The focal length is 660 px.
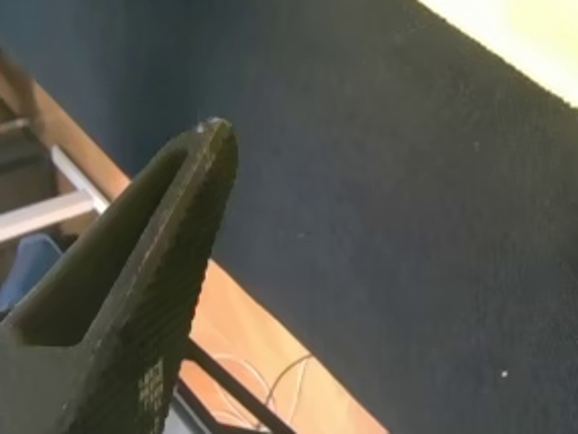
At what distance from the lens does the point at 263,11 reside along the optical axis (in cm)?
26.1

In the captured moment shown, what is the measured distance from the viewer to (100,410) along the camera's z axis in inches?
3.25

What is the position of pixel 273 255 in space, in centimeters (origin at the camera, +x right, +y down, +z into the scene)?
(-0.6, 1.8, 31.9)

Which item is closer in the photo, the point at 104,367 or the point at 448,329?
the point at 104,367

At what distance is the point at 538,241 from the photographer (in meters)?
0.196

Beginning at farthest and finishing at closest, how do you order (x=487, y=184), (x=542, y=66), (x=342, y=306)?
1. (x=342, y=306)
2. (x=487, y=184)
3. (x=542, y=66)

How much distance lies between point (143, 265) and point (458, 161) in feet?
0.453

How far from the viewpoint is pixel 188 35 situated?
0.309 metres

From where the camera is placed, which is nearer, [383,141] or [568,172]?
[568,172]

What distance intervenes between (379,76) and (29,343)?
0.534ft

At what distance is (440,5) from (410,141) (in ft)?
0.170

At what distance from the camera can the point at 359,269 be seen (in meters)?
0.272

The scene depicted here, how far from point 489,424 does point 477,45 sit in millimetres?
142

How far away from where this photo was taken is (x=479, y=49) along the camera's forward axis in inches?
7.43

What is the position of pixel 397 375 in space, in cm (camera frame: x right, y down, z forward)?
(4.6, 6.6, 27.7)

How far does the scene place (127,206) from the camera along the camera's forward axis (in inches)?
4.15

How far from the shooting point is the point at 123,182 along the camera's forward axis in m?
2.169

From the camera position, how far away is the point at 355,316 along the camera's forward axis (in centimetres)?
28.6

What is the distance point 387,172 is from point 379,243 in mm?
32

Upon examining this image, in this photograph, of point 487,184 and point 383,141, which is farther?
point 383,141

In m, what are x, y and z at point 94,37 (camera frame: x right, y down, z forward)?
(-0.103, -0.098, 0.380)

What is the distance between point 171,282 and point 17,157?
2.538 metres

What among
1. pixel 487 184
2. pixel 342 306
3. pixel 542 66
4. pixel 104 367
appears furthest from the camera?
pixel 342 306
